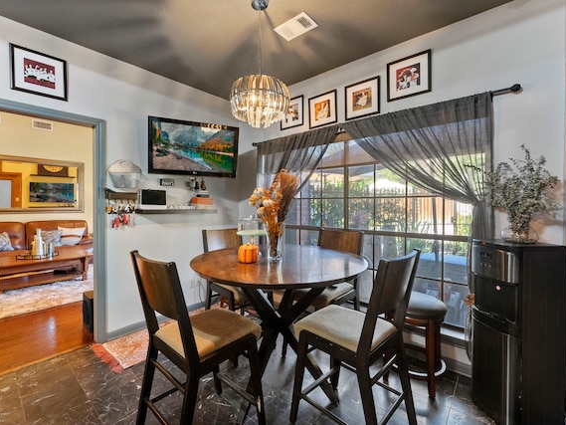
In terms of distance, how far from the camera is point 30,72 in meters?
2.03

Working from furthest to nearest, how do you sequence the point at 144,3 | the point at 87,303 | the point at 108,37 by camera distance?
the point at 87,303 > the point at 108,37 > the point at 144,3

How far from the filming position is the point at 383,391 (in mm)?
1933

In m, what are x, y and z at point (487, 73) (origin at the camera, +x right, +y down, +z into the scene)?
(1.47, -1.00, 2.03)

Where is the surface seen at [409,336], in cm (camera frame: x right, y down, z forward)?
(108, 108, 239)

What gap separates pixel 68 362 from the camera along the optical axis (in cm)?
212

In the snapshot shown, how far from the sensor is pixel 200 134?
306cm

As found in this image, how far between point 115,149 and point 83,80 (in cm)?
64

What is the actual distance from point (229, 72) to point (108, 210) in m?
1.87

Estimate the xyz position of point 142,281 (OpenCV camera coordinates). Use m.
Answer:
(-0.73, 0.36, 1.35)

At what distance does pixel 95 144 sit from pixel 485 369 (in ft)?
11.4

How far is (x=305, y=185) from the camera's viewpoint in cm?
320

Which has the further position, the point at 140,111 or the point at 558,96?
the point at 140,111

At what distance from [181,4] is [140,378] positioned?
274 cm

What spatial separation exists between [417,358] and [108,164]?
3275mm

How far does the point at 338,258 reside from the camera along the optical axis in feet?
6.53

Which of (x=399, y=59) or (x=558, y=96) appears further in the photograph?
(x=399, y=59)

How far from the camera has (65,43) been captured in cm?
220

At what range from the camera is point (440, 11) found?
202cm

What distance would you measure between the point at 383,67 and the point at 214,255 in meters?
2.25

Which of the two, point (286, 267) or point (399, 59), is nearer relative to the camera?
point (286, 267)

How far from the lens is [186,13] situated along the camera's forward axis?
194 cm

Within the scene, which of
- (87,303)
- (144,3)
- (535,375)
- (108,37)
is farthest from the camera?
(87,303)
